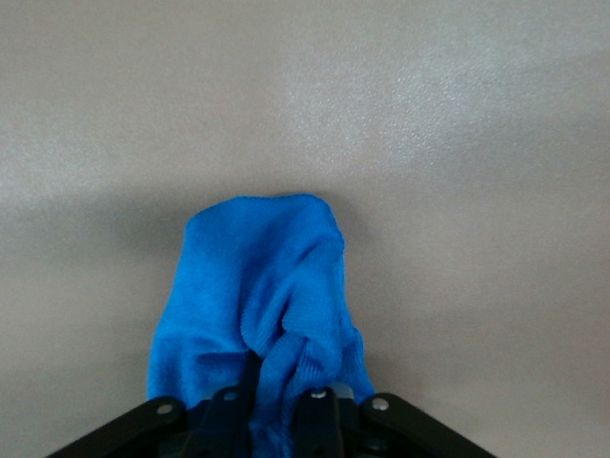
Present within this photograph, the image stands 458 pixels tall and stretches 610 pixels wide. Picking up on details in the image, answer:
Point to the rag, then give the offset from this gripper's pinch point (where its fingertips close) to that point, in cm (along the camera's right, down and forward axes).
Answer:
[256,278], offset (-0.7, -4.3, -3.1)

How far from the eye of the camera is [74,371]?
156 millimetres

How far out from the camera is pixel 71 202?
14.3 centimetres

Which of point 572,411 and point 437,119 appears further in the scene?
point 572,411

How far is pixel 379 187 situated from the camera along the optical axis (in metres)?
0.142

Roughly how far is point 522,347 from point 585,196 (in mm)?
67

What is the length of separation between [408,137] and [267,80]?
57 millimetres

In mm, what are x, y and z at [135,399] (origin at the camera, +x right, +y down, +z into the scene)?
(-74, 73, 158)

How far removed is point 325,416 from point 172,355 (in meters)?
0.064

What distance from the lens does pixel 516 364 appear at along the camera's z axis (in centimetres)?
15.6

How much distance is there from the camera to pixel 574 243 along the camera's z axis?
0.481 ft

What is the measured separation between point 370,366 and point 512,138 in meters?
0.107

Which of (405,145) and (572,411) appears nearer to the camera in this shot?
(405,145)

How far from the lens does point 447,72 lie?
0.135 meters

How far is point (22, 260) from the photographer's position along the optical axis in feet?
0.483

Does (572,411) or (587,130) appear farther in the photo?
(572,411)

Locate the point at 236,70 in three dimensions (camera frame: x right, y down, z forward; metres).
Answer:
(-0.026, -0.059, 0.134)

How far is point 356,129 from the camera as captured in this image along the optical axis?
0.454 ft
